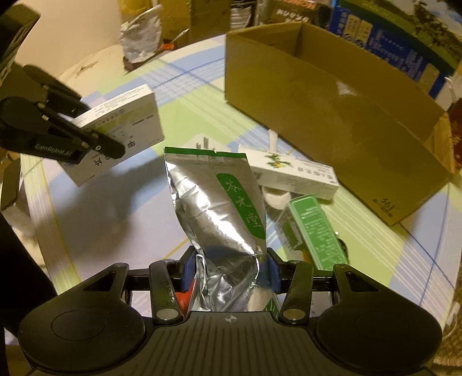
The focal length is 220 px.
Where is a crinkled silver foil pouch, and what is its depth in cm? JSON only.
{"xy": [219, 208], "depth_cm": 12.4}
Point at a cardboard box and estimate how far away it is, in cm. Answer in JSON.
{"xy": [332, 115], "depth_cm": 21.8}
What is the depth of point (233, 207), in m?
0.123
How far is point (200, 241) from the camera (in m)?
0.121
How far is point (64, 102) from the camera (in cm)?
16.7
